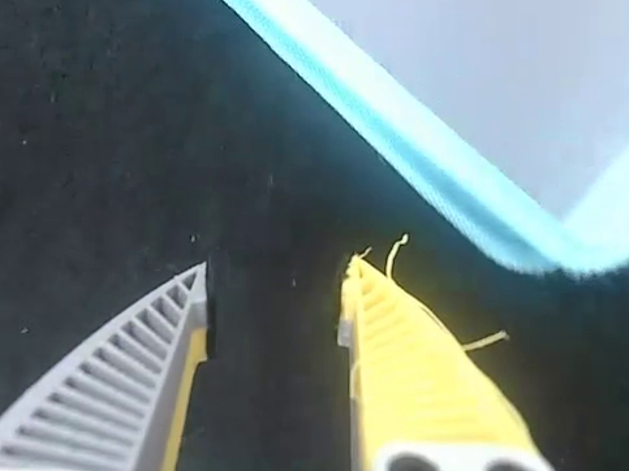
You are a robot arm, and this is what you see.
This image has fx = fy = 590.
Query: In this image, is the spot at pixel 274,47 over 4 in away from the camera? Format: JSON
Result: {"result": true}
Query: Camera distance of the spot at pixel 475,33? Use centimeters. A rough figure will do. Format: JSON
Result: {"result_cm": 19}
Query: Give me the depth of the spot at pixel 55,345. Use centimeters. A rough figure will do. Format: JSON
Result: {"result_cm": 17}
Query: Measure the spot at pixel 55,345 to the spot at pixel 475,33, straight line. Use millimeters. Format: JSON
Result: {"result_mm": 160}
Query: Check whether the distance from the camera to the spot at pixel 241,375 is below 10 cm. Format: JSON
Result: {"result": false}
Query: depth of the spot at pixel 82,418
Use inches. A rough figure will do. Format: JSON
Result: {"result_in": 3}
